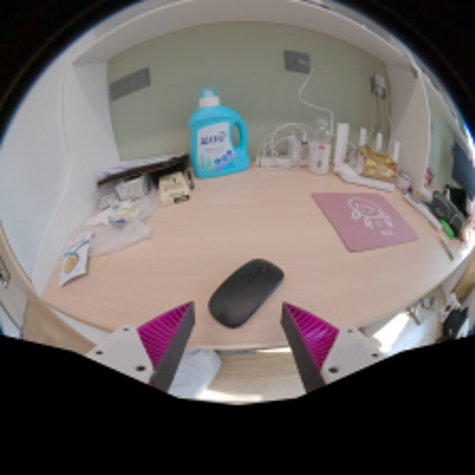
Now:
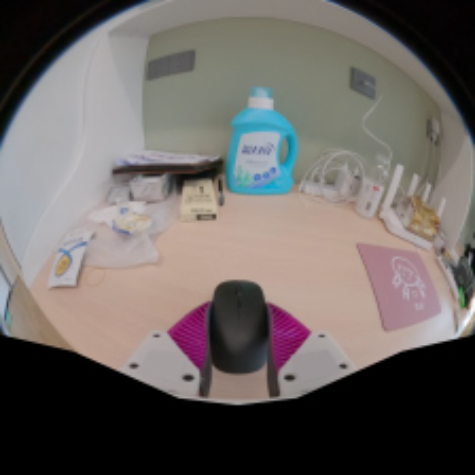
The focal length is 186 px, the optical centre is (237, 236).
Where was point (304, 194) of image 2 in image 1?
[261, 167]
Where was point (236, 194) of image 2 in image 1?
[203, 179]
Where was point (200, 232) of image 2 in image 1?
[179, 210]
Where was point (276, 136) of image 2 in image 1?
[226, 125]
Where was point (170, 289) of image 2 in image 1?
[163, 251]
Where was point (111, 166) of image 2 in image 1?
[96, 179]
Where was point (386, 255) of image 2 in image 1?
[342, 198]
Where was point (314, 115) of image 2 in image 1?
[258, 100]
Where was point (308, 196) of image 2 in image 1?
[264, 168]
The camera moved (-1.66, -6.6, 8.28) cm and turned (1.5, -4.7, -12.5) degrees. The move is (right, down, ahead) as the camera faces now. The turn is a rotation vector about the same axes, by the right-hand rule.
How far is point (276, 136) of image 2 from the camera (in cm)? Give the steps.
Same point in image 1: (226, 125)
Lens distortion: too large to triangulate
Estimated depth ≈ 37.7 cm
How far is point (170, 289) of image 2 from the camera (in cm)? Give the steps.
Same point in image 1: (163, 251)
Lens distortion: too large to triangulate
Estimated depth ≈ 24.0 cm
